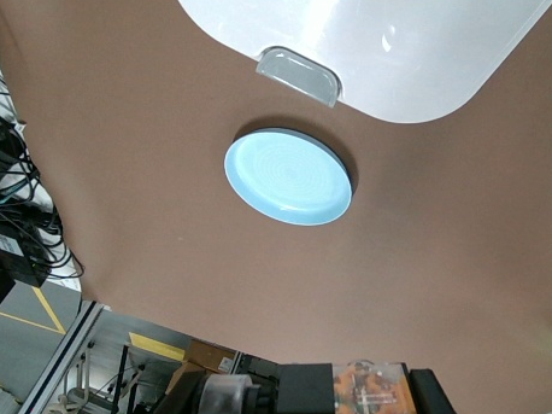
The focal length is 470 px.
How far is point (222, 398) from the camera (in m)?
0.13
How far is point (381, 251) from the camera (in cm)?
78.3
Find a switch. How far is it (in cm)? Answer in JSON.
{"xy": [354, 408], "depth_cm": 13.7}
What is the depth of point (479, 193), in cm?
62.9
